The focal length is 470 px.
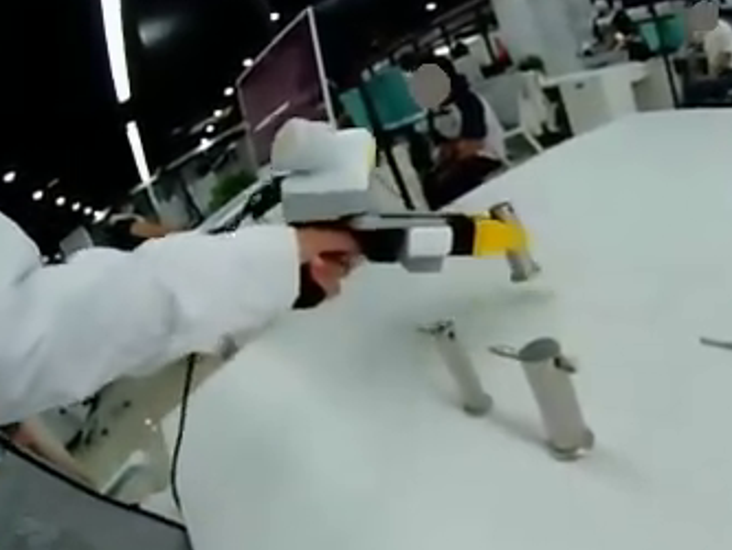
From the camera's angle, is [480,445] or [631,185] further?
[631,185]

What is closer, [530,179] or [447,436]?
[447,436]

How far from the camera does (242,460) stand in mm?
371

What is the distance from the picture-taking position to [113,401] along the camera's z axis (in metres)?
3.934

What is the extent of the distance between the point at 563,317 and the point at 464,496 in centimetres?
16.8

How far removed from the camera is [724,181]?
1.407ft

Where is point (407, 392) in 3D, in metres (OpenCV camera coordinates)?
(0.030, 0.087, 0.338)

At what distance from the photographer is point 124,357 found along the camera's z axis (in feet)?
0.930

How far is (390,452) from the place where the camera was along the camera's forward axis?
28.7cm

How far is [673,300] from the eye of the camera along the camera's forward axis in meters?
0.279

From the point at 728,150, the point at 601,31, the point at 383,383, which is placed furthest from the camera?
the point at 601,31

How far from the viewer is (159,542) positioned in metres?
0.297

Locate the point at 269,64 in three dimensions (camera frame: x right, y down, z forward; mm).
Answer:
(-217, -417, 854)

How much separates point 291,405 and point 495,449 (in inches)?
8.77

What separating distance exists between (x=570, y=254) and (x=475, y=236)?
0.494 feet

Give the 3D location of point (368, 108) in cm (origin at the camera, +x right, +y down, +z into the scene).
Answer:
(-2.9, -72.6, 196.6)

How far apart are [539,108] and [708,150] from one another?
9.799 ft

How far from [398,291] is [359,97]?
1667mm

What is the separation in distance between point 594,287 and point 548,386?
189mm

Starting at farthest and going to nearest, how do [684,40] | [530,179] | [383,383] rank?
[684,40], [530,179], [383,383]

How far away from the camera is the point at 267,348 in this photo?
0.579 metres

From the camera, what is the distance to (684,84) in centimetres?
335.0

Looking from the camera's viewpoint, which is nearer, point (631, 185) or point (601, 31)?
point (631, 185)
